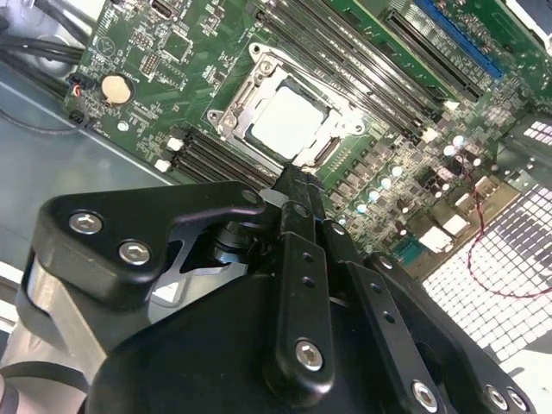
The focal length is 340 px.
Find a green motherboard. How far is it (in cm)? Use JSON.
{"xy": [417, 78], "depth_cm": 23.1}
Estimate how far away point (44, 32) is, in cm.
24.3
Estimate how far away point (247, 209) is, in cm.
10.5
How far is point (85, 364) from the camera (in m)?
0.065
